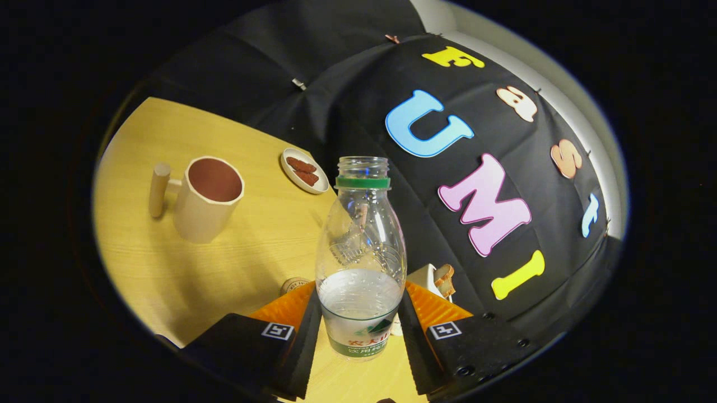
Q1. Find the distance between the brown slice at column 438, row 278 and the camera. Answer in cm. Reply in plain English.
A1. From the viewpoint of this photo, the brown slice at column 438, row 278 is 35.2 cm away.

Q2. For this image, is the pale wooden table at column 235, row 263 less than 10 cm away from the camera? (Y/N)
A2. N

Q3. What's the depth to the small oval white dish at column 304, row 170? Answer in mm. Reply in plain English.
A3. From where the picture was taken, the small oval white dish at column 304, row 170 is about 639 mm away.

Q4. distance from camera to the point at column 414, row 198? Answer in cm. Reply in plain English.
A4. The depth of the point at column 414, row 198 is 62.9 cm.

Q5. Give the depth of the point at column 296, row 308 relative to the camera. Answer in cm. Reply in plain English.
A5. The depth of the point at column 296, row 308 is 9.4 cm.

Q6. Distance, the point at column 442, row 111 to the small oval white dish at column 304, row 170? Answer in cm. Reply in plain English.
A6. The distance separating the point at column 442, row 111 and the small oval white dish at column 304, row 170 is roughly 60.8 cm.

